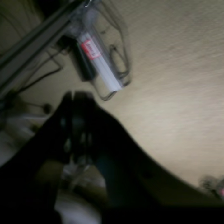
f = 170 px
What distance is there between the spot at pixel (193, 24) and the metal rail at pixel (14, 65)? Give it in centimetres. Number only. 53.1
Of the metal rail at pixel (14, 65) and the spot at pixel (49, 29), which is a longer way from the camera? spot at pixel (49, 29)
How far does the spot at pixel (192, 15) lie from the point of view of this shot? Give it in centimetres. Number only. 54.9
